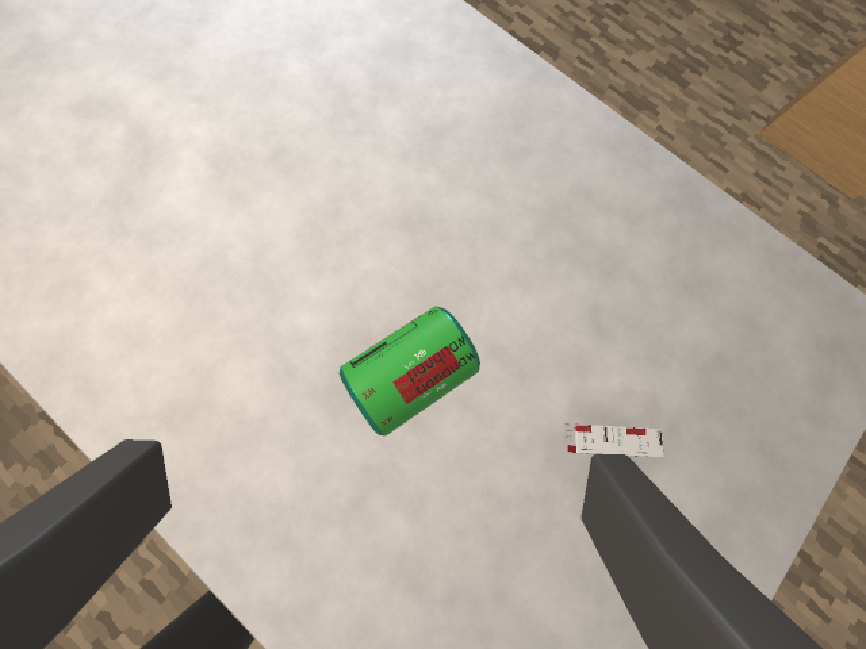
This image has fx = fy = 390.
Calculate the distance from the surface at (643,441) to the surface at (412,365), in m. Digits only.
0.230
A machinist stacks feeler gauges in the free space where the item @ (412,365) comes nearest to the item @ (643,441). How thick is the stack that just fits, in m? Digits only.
0.104
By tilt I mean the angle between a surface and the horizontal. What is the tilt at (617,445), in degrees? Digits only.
0
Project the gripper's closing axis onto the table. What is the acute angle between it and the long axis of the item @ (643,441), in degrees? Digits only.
1
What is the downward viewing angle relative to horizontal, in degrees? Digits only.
76
